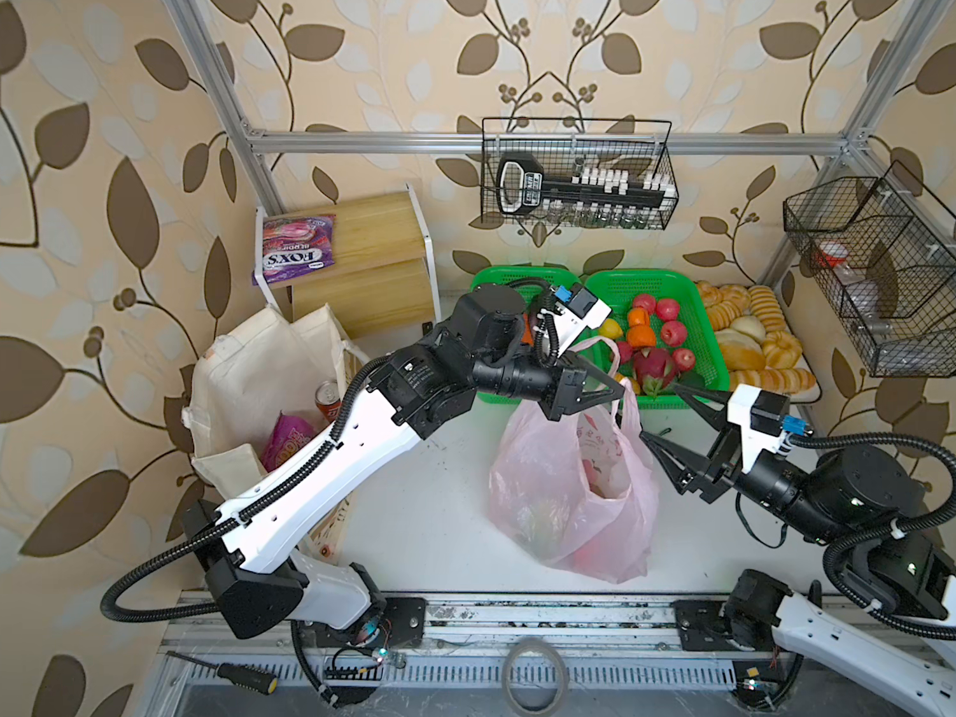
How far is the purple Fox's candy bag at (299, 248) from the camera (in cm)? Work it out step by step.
Opposite edges: (261, 248), (337, 248)
Physical span: about 12.6 cm
Span in the image = 337 - 261 = 76 px
Focal length: about 470 px
Distance = focal length * physical span / span in the image = 470 * 12.6 / 76 = 77.9 cm
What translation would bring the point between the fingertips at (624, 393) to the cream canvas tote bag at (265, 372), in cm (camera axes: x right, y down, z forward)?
-56.2, -0.9, 25.3
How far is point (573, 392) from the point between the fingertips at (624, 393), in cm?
9.5
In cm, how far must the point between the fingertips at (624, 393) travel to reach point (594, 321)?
10.4
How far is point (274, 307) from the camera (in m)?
0.81
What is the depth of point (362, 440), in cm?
42.7
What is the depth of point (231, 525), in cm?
40.1
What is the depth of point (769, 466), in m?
0.48
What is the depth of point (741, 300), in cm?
115.6
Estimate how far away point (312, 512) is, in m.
0.42
